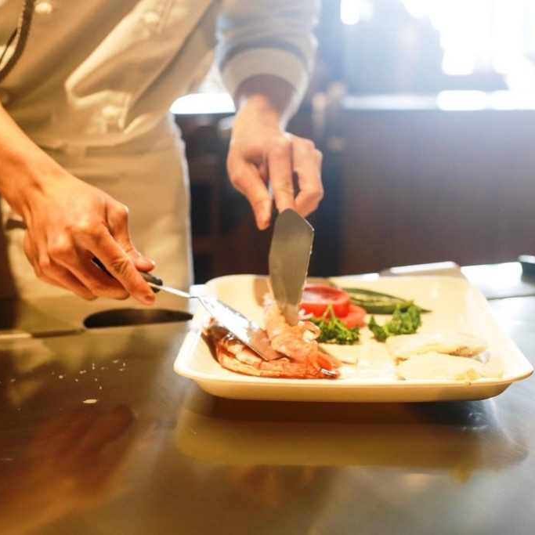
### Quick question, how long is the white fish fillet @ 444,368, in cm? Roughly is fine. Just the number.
9

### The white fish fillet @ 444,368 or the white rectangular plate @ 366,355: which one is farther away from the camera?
white rectangular plate

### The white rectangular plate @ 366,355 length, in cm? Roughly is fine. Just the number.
29

